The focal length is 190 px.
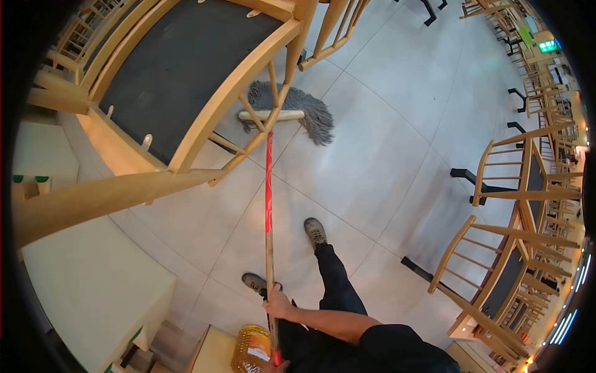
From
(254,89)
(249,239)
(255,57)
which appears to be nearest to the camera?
(255,57)

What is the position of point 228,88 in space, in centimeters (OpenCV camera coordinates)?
(-11.1, -15.3, 22.9)

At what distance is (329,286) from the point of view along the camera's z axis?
676 mm

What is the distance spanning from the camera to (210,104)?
0.23 meters

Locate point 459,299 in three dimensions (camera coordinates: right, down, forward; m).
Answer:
(0.663, 0.451, 0.523)

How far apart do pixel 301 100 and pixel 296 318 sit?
40.94 inches

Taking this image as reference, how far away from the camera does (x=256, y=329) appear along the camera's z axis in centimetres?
113.6

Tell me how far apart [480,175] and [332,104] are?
98.0cm

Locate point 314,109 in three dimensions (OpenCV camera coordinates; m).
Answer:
(0.054, -0.490, 1.027)

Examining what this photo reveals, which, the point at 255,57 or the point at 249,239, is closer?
the point at 255,57

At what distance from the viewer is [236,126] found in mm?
998

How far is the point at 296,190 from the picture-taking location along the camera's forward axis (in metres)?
1.07

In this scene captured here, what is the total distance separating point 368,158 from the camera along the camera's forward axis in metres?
1.10

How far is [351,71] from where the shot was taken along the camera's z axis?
1.04 metres

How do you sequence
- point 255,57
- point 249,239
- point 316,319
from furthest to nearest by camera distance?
1. point 249,239
2. point 316,319
3. point 255,57

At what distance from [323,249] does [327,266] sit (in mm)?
128

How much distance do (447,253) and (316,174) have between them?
2.807 ft

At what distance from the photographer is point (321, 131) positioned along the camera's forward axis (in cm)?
105.2

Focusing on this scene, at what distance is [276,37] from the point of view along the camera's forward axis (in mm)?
228

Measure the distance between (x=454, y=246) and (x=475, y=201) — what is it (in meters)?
0.27

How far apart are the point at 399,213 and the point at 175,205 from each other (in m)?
1.42

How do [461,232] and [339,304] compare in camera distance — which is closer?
[339,304]
